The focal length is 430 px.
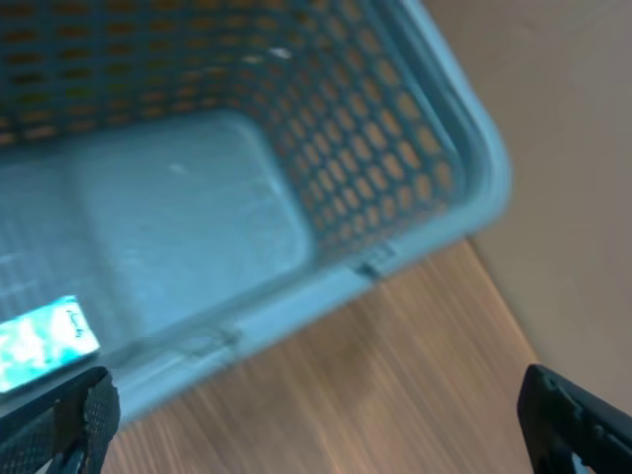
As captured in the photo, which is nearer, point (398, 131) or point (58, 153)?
point (398, 131)

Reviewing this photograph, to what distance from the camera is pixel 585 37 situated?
0.467m

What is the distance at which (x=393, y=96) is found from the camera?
0.375 m

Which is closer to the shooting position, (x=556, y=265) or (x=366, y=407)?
(x=366, y=407)

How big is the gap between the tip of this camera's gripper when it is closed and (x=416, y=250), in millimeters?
172

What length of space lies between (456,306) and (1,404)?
1.769 feet

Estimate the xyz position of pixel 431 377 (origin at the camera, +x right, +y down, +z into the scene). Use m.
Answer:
(0.153, 0.186, 0.563)

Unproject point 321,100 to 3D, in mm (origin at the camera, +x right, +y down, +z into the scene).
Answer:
(6, -141, 444)

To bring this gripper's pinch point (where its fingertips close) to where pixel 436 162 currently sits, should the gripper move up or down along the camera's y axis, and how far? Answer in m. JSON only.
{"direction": "up", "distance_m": 0.096}

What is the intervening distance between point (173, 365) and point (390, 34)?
314 mm

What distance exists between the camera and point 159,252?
0.436 m

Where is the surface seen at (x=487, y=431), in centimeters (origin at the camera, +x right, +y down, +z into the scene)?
(23.2, 26.2, 57.1)

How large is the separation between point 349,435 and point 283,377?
0.103m

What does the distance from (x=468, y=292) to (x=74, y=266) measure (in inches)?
20.54

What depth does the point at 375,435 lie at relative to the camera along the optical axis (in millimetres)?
501

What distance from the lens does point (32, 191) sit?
0.405 metres

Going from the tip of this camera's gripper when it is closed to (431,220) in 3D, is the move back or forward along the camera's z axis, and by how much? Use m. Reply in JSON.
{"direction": "forward", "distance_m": 0.182}

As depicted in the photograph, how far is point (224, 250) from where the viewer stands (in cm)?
46.4

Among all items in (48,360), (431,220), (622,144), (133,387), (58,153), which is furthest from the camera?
(622,144)

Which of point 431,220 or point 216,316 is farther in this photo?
point 216,316

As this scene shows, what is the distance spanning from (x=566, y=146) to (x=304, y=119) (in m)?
0.330

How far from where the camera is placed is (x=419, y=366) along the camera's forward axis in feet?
1.842

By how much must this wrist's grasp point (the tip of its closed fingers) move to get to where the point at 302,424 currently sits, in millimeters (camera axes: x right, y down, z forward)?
(-15, 173, 374)

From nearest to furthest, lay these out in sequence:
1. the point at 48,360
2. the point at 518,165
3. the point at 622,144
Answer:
1. the point at 48,360
2. the point at 622,144
3. the point at 518,165

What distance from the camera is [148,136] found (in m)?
0.475

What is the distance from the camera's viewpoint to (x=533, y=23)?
0.499 meters

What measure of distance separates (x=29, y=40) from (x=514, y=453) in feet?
2.322
